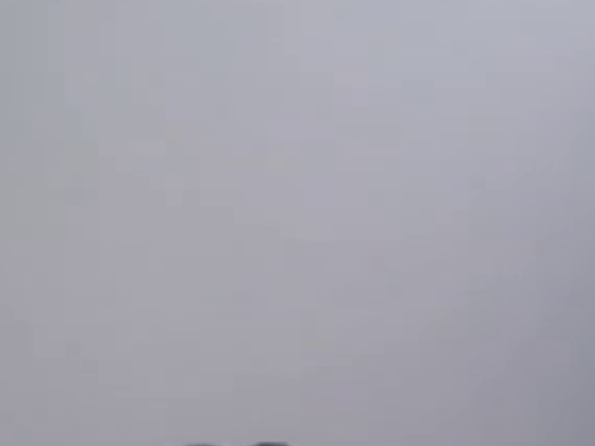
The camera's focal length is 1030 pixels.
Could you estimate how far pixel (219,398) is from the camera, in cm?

64.6

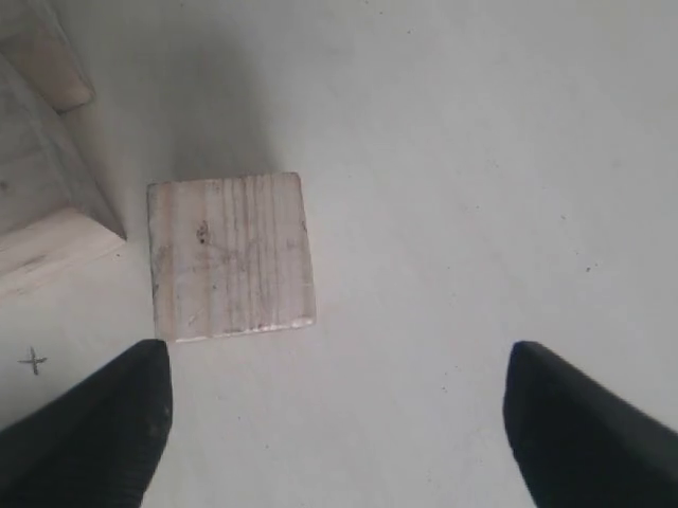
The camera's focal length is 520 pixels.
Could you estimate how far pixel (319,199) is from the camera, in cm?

22.0

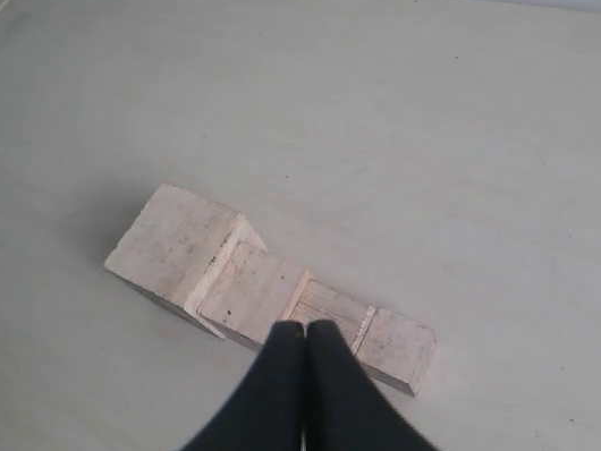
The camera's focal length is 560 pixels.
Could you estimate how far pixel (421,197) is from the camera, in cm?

45.7

